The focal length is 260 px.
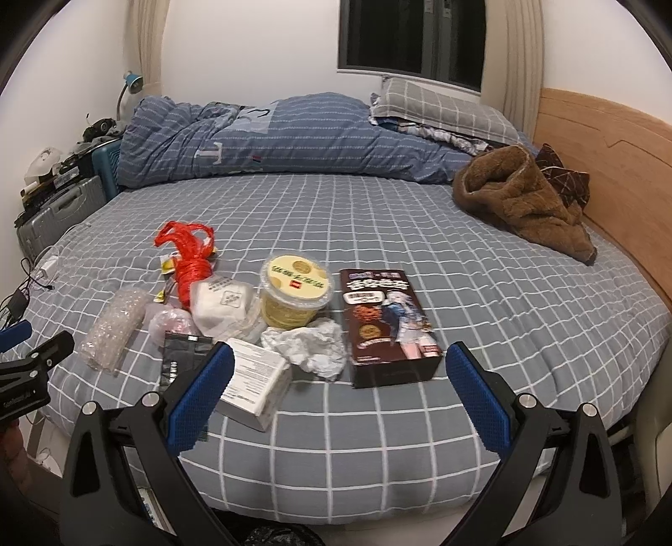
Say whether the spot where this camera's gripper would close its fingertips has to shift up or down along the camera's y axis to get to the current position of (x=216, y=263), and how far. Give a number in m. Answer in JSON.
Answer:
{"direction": "up", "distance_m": 0.055}

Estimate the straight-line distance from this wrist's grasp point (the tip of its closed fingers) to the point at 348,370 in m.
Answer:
0.15

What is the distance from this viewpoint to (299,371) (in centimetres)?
25.9

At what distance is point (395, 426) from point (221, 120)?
113.7 cm

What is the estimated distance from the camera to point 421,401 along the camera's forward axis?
0.23 m

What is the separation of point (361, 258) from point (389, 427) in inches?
11.50

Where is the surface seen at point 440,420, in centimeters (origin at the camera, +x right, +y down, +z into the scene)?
(9.9, 14.7, 21.7)

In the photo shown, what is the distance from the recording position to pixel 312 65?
958 mm

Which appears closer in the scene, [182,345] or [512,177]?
[182,345]

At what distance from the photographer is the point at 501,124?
2.626 feet

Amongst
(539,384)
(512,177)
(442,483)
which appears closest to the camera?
(442,483)

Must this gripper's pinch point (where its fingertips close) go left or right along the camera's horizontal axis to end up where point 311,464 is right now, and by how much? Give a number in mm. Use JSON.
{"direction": "left", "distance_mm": 28}

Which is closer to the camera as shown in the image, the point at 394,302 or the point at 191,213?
the point at 394,302

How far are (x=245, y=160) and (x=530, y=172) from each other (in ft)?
3.08

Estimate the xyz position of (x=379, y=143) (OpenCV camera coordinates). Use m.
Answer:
(0.132, -0.465, 0.836)

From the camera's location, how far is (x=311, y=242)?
19.16 inches

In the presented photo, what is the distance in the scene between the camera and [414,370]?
0.24 m

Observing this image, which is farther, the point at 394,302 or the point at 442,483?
the point at 394,302

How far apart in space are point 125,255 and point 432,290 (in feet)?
2.03

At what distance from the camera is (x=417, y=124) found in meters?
0.86

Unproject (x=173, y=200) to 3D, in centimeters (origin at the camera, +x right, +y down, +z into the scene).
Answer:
(-56.3, -24.3, 70.4)

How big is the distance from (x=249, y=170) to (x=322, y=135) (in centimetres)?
30.7

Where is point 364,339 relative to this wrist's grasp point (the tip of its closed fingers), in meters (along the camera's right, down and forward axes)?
(0.021, 0.027, 0.117)

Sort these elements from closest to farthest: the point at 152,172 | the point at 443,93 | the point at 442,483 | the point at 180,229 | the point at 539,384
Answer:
the point at 442,483, the point at 539,384, the point at 180,229, the point at 152,172, the point at 443,93

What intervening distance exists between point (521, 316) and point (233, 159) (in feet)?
3.23

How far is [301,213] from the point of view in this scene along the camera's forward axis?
1.992ft

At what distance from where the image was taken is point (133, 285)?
348 mm
